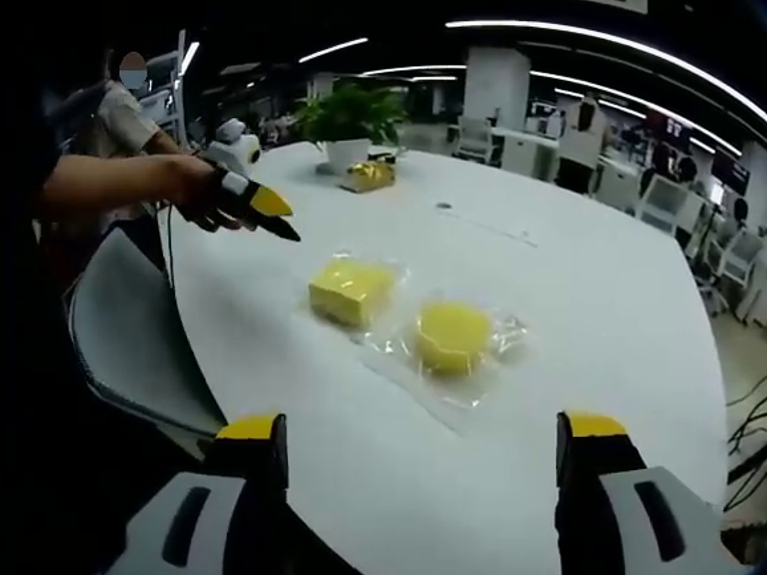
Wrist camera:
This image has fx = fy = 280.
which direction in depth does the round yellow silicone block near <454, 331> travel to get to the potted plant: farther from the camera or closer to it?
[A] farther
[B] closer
[A] farther
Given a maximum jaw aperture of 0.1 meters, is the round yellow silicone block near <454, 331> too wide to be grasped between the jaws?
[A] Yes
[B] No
[B] No
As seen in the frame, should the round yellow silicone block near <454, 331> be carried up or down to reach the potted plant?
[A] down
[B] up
[B] up
